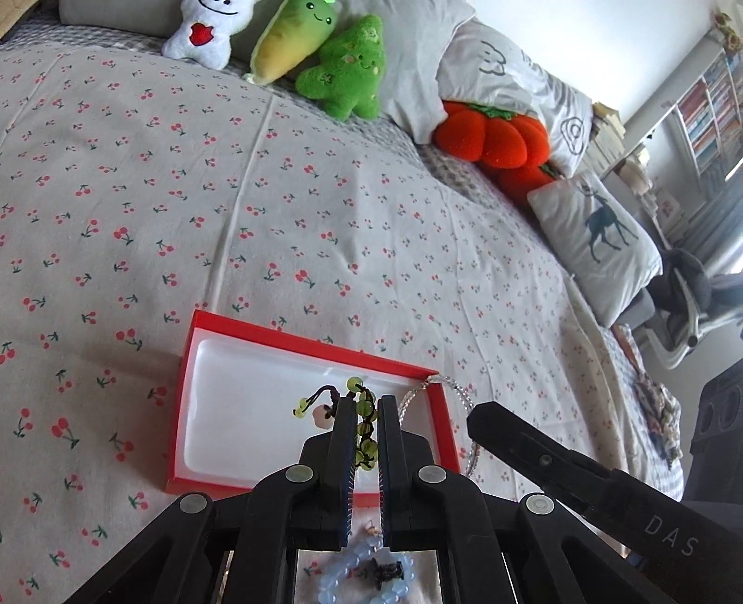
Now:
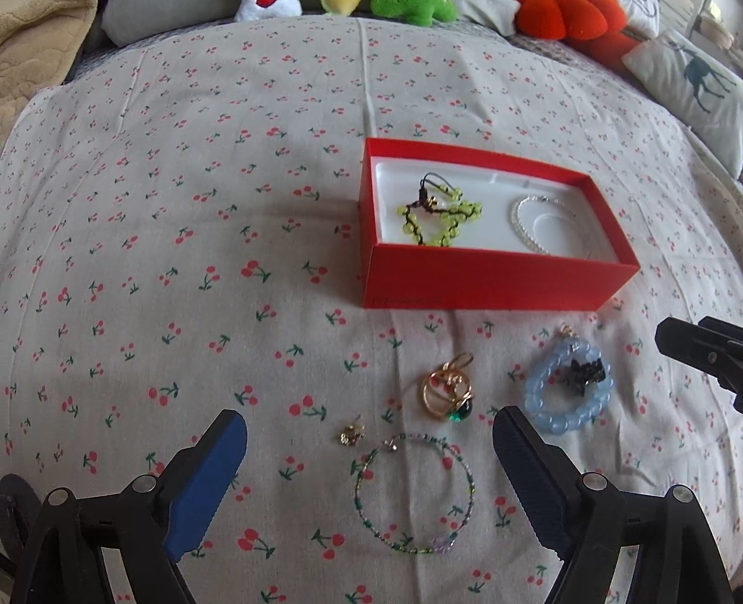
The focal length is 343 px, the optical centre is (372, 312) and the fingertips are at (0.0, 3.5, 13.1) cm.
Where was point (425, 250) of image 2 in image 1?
[221, 487]
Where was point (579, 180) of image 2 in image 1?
[424, 375]
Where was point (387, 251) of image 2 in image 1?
[184, 485]
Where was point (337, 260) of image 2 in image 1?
[145, 434]
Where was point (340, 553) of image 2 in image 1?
out of view
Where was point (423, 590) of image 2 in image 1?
out of view
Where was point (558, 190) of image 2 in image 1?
[397, 385]
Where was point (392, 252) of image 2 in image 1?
[189, 485]
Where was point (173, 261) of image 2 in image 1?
out of view
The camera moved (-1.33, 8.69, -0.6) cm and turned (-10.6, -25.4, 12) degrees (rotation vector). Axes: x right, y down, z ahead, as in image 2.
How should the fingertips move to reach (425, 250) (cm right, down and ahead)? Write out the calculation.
In image 1: (221, 487)
Lens distortion: too large to triangulate
Estimated depth ≈ 15.7 cm
Right of the camera = (x − centre x) × depth ÷ focal length = (425 − 372) × 15.7 ÷ 343 = 2.4 cm
Down from the camera = (y − centre y) × depth ÷ focal length = (250 − 312) × 15.7 ÷ 343 = -2.8 cm
Offset = (right, down, depth) − fingertips = (2.4, -2.8, 15.7) − (0.0, 3.5, 13.1) = (2.4, -6.3, 2.6) cm
Between the fingers? no
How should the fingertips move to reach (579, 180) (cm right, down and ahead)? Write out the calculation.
In image 1: (424, 375)
Lens distortion: too large to triangulate
Estimated depth ≈ 21.8 cm
Right of the camera ≈ 16.2 cm
Down from the camera ≈ -10.4 cm
Offset = (right, down, depth) − fingertips = (16.2, -10.4, 21.8) − (0.0, 3.5, 13.1) = (16.2, -13.9, 8.7) cm
Between the fingers? no
